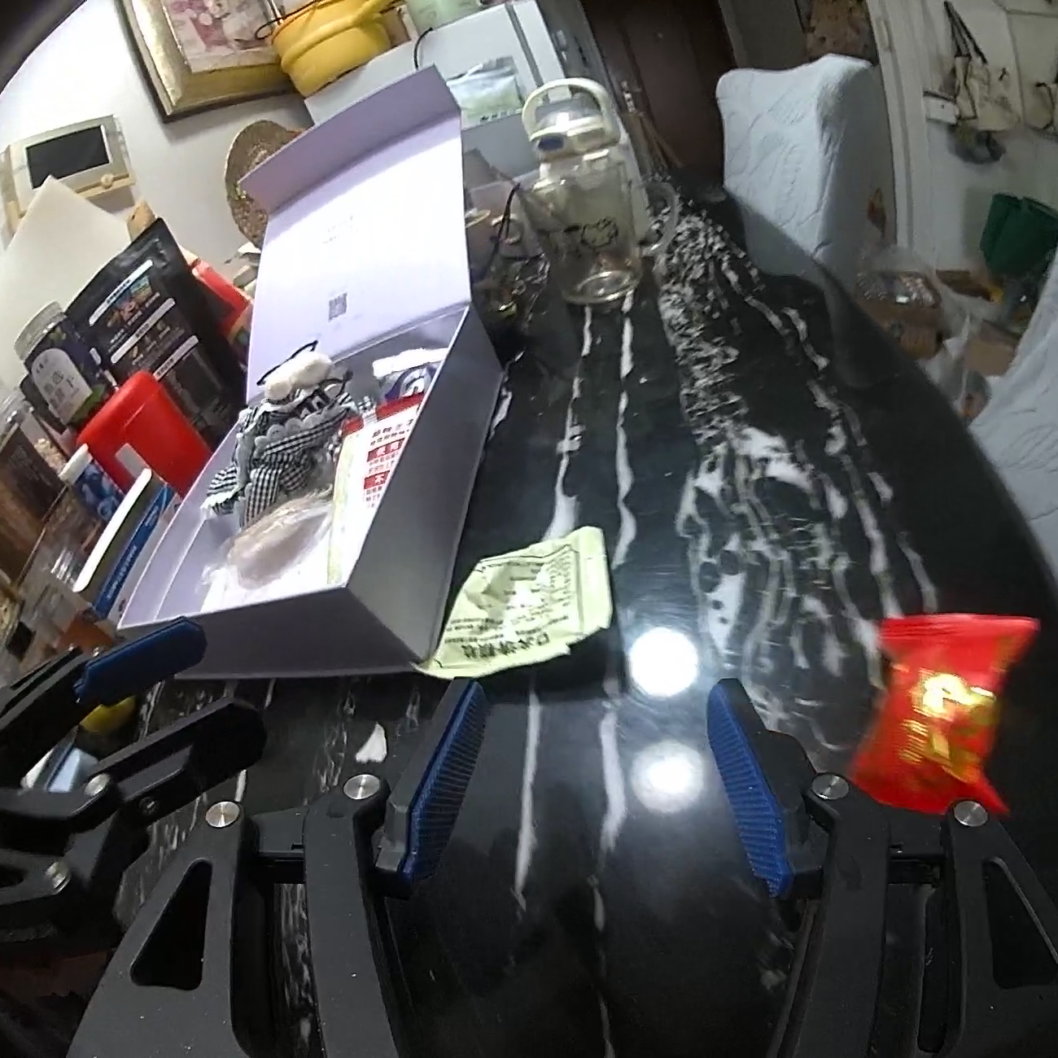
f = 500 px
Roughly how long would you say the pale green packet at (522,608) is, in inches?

2.7 inches.

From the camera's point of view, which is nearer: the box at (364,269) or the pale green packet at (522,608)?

The pale green packet.

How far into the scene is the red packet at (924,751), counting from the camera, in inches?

3.9 inches.

